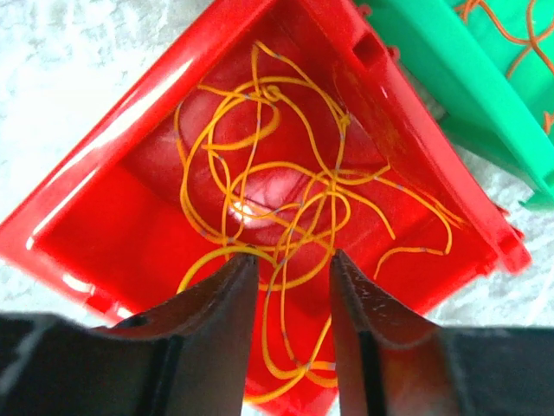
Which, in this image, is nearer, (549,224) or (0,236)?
(0,236)

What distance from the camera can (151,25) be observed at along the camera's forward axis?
0.162 meters

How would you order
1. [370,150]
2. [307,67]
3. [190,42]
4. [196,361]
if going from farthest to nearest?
1. [370,150]
2. [307,67]
3. [190,42]
4. [196,361]

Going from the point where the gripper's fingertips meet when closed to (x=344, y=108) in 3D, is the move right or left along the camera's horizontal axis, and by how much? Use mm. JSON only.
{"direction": "right", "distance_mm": 26}

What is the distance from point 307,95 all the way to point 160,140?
72mm

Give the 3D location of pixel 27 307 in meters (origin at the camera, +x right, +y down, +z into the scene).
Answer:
(-0.133, 0.053, 0.211)

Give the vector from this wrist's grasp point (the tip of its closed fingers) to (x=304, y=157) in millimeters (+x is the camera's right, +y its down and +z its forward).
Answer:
(7, -44, 40)

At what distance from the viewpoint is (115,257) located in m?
0.132

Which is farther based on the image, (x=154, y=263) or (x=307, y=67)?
(x=307, y=67)

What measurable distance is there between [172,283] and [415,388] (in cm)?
11.8

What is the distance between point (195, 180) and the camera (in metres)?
0.187

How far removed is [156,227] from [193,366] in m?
0.106

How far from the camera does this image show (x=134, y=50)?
165mm

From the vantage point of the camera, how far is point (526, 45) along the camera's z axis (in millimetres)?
175

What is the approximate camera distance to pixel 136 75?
0.169 meters

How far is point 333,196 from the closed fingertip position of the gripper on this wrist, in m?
0.059

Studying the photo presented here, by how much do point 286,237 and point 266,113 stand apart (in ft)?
0.218

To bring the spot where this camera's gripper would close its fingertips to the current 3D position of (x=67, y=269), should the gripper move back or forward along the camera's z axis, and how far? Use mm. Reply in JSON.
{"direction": "back", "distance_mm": 32}

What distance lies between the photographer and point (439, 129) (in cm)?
11.2

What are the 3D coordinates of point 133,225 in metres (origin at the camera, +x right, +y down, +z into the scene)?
(-0.056, 0.007, 0.153)

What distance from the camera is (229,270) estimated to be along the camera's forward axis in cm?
11.4

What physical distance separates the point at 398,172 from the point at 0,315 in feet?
0.578

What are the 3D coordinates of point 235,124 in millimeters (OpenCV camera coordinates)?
(-19, -39, 179)

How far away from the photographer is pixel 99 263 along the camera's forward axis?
0.412 feet

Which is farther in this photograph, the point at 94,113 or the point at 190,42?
the point at 94,113

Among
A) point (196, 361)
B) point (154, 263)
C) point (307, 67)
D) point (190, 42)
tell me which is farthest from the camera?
point (307, 67)

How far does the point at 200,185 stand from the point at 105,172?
8.1cm
